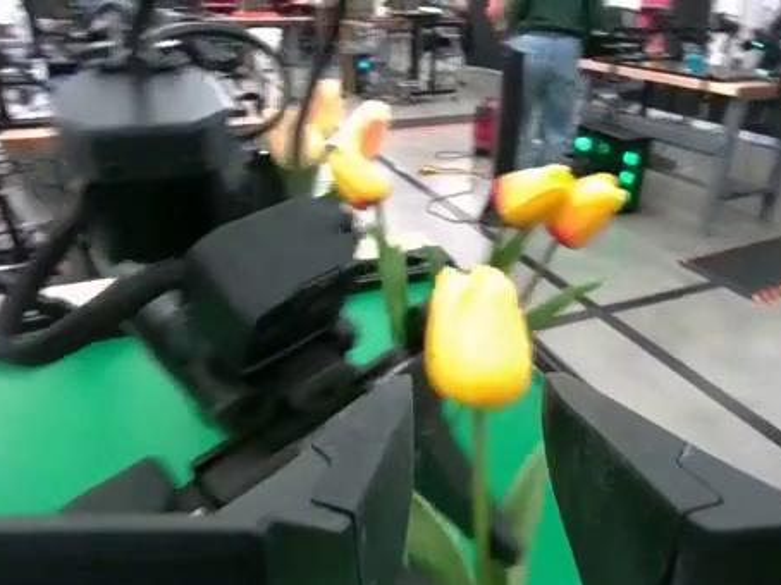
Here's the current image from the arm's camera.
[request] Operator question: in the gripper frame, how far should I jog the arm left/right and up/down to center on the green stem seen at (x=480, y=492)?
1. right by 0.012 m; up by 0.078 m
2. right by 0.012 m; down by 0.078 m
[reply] 2. right by 0.012 m; down by 0.078 m
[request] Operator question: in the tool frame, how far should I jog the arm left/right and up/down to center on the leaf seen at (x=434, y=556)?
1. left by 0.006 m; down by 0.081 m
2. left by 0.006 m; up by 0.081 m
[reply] 1. left by 0.006 m; down by 0.081 m
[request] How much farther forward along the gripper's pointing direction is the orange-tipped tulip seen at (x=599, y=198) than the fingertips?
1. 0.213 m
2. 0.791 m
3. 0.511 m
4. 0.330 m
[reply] 1. 0.213 m
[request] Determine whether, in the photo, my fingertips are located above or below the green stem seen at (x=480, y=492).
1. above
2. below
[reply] 1. above
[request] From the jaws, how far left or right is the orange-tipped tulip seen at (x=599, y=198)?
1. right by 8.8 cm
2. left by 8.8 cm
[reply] 1. right by 8.8 cm
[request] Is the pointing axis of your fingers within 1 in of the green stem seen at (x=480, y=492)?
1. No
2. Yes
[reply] 1. No
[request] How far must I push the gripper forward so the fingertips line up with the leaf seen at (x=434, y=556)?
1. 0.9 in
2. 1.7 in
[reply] 2. 1.7 in
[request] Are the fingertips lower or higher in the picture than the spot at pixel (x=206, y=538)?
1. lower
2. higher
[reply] 2. higher
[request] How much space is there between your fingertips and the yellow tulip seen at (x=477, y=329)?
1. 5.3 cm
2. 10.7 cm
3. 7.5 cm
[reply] 3. 7.5 cm
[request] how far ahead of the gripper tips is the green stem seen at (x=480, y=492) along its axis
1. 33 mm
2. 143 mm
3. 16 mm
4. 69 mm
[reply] 4. 69 mm
